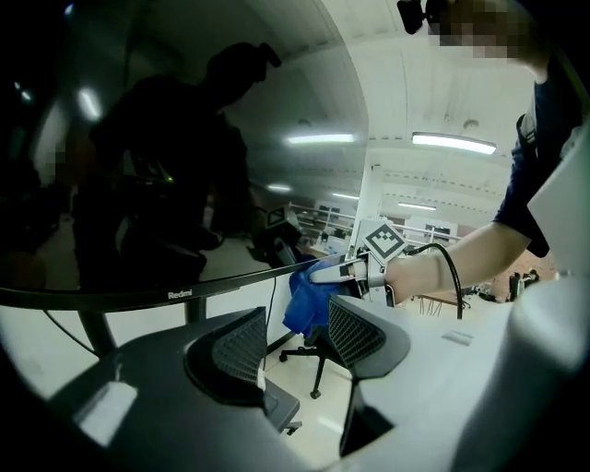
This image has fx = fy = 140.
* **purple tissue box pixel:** no purple tissue box visible
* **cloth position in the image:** [303, 309]
